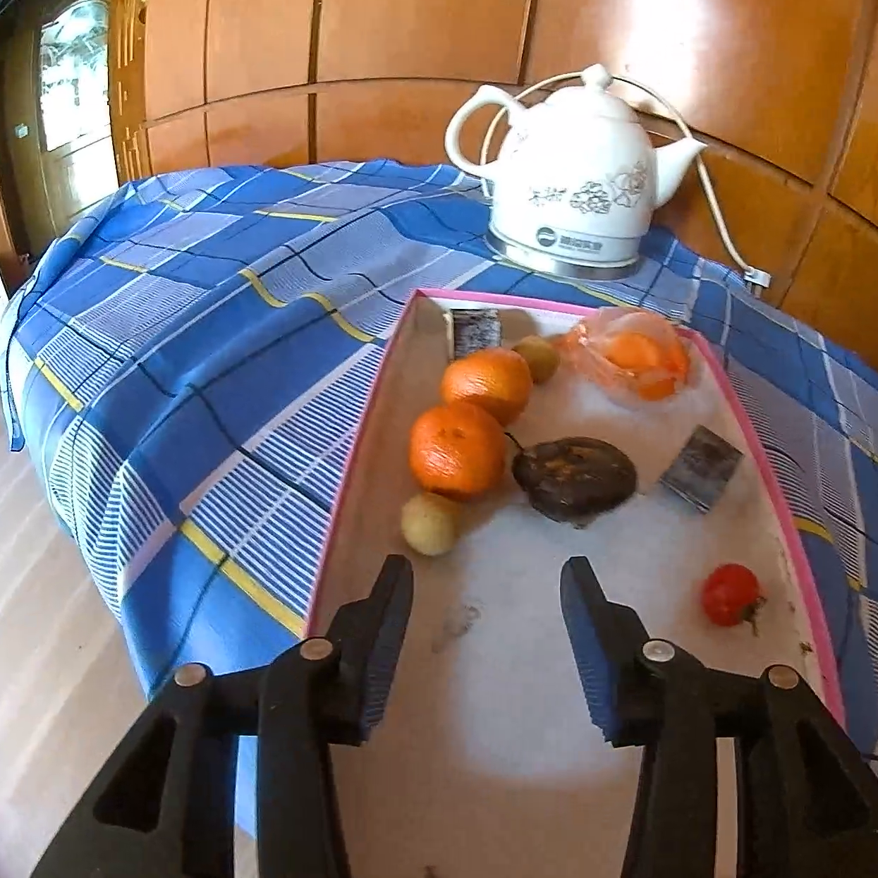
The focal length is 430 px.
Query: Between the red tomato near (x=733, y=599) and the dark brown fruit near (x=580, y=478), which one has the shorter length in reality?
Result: red tomato
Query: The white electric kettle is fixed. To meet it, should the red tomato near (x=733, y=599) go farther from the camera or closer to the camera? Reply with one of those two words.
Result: farther
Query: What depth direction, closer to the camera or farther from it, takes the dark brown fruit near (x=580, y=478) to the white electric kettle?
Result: farther
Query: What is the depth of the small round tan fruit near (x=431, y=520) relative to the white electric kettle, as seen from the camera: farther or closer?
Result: closer
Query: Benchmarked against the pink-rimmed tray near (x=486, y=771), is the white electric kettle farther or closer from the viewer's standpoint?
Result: farther
